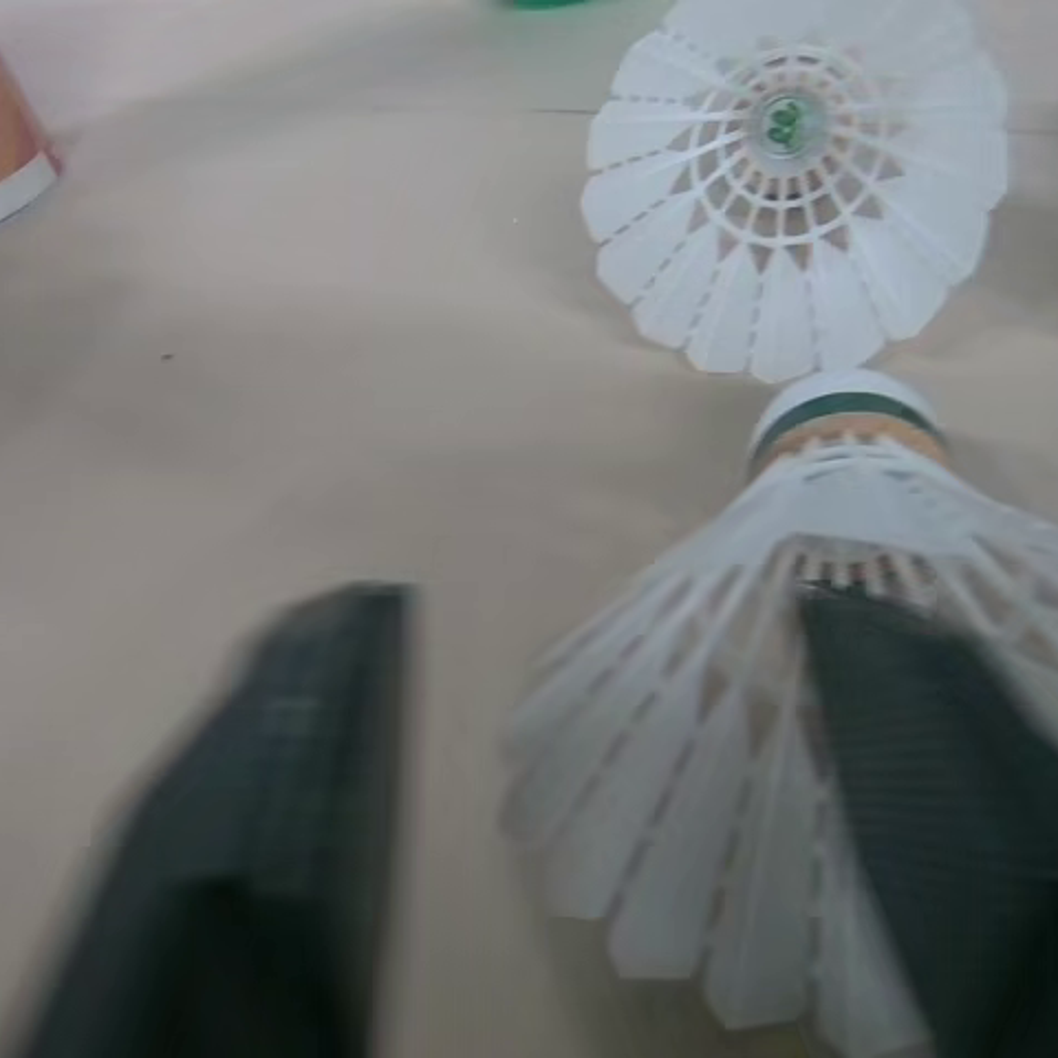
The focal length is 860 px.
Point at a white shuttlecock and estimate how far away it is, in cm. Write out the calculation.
Position in the image: (801, 155)
Endpoints: (587, 190), (1003, 190)
Size in the image = 1003 - 587 = 416 px
Real size: about 7.1 cm
Distance from the camera = focal length * real size / size in the image = 860 * 7.1 / 416 = 14.7 cm
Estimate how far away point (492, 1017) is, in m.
0.082
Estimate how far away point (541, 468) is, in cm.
13.7
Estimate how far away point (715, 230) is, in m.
0.157
